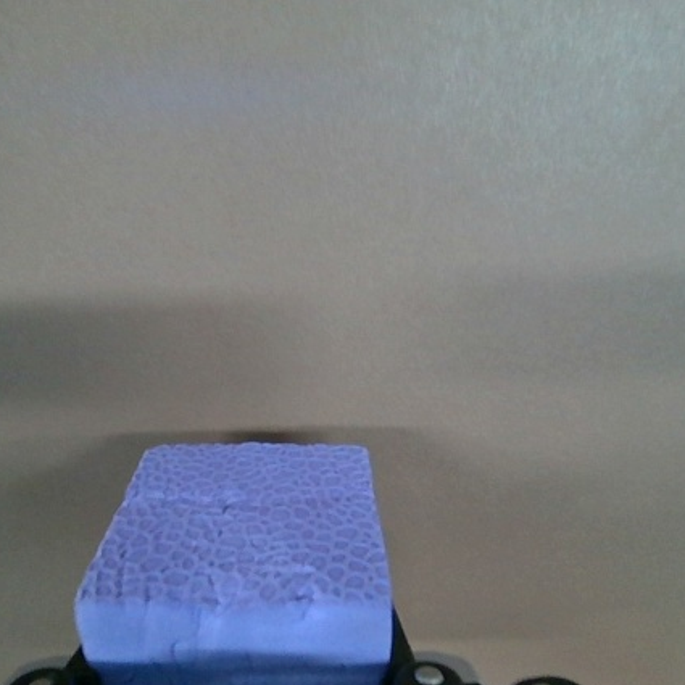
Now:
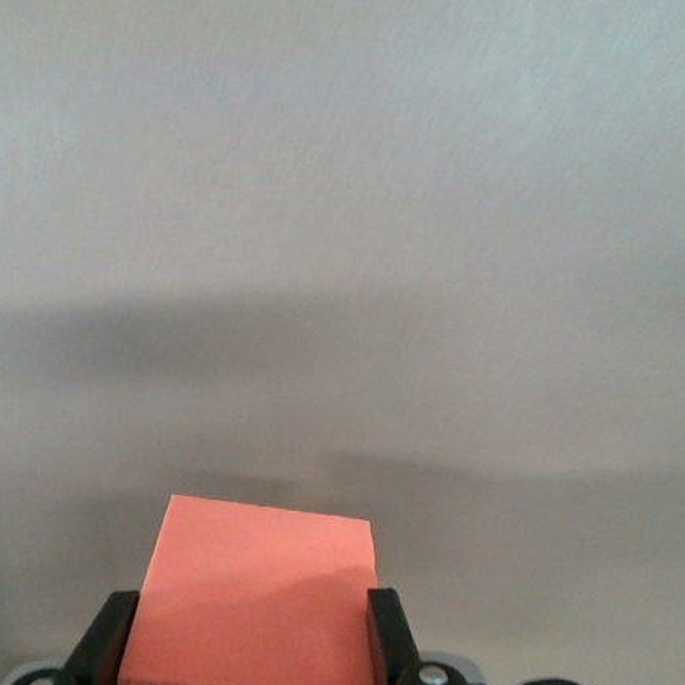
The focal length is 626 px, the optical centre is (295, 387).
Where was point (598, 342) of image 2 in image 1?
out of view
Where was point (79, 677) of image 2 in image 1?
on the gripper
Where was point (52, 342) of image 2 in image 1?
out of view
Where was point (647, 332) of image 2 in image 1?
out of view
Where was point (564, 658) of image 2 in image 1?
out of view
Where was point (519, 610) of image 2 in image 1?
out of view
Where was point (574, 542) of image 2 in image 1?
out of view
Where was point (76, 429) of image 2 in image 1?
out of view
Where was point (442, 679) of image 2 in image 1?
on the gripper
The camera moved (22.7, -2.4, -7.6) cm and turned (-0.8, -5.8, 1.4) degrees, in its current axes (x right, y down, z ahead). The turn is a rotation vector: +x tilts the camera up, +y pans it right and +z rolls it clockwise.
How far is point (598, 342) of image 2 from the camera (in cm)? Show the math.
In image 1: out of view, so can't triangulate
Estimated depth ≈ 21.8 cm
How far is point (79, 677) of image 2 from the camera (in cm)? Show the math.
In image 1: it moves with the camera, so can't triangulate
Estimated depth ≈ 11.8 cm
